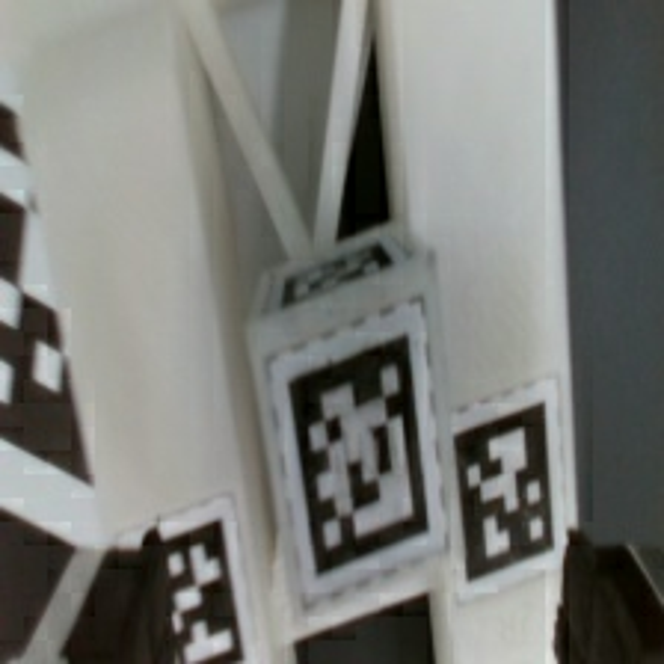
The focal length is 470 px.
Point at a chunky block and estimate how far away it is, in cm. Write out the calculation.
Location: (345, 345)
Endpoints: (265, 430), (441, 404)
Size in the image = √((441 - 265)² + (430 - 404)²) = 178 px
Real size ≈ 2.9 cm
Distance = focal length · real size / size in the image = 470 · 2.9 / 178 = 7.7 cm
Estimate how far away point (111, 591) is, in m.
0.072
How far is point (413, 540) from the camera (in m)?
0.082
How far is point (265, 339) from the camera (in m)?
0.075
